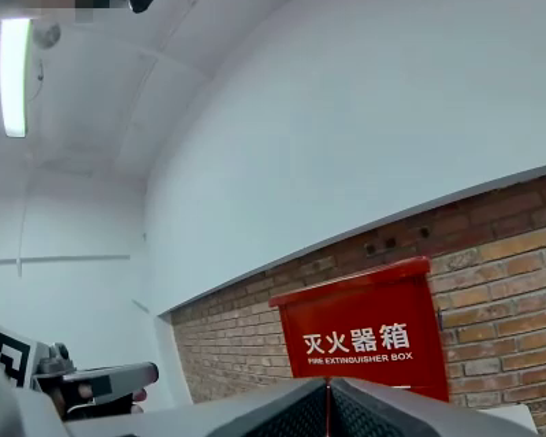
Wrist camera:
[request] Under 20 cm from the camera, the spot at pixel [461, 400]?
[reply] No.
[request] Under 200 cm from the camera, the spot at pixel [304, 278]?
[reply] Yes.
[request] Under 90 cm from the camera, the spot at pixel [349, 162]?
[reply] Yes.
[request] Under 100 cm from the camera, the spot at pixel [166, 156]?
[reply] No.
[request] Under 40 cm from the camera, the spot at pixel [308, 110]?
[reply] No.
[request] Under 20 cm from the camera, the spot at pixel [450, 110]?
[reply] No.
